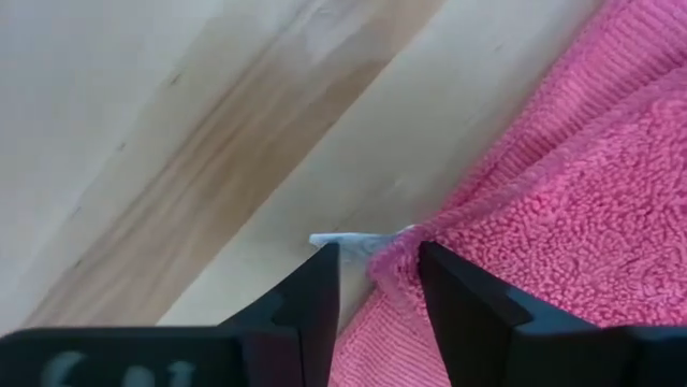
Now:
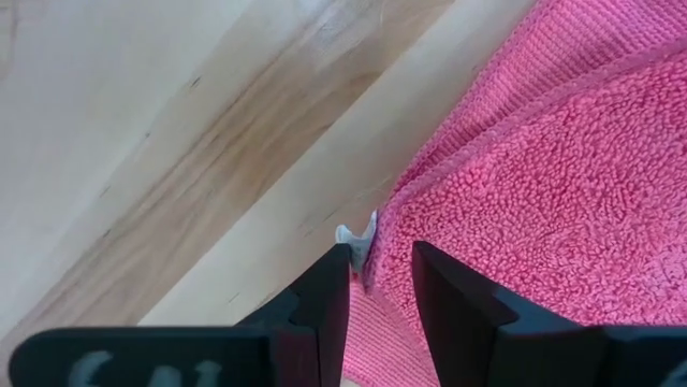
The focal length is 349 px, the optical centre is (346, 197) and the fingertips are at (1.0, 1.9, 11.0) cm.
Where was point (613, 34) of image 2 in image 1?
out of view
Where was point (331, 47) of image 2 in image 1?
[329, 34]
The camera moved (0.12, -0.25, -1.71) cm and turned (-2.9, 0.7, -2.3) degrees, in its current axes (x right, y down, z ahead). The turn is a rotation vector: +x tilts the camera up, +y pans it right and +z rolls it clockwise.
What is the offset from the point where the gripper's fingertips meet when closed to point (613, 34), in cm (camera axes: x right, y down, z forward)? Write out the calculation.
Match in image 1: out of view, so can't triangulate
Estimated depth ≈ 10.0 cm
Right of the camera = (x − centre x) × depth ÷ focal length = (613 − 346) × 10.0 ÷ 349 = 7.7 cm
Down from the camera = (y − centre y) × depth ÷ focal length = (34 − 197) × 10.0 ÷ 349 = -4.7 cm
Offset = (right, down, depth) − fingertips = (7.7, -4.7, 10.0) − (1.0, 1.9, 11.0) = (6.7, -6.6, -1.0) cm
Would closing now pinch that exact spot? no
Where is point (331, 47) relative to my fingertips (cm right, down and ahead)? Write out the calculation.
Match in image 1: (329, 34)
Lens distortion: small
Without the rotation = (329, 34) rotated by (2.9, -0.7, 2.3) degrees = (331, 11)
Parallax in y = 11 − 47 = -36 px
Pixels from centre = 11 − 197 = -186 px
Depth = (focal length × move down − pixels from centre × move ahead) ÷ parallax = (349 × (-0.25) − (-186) × (-1.71)) ÷ (-36) = (-87.25 − 318.06) ÷ (-36) = -405.31 ÷ (-36) = 11.3 cm
Right of the camera = (x − centre x) × depth ÷ focal length = (331 − 346) × 11.3 ÷ 349 = -0.5 cm
Down from the camera = (y − centre y) × depth ÷ focal length = (47 − 197) × 11.3 ÷ 349 = -4.9 cm
Offset = (right, down, depth) − fingertips = (-0.5, -4.9, 11.3) − (1.0, 1.9, 11.0) = (-1.5, -6.8, 0.3) cm
Would closing now pinch that exact spot? no
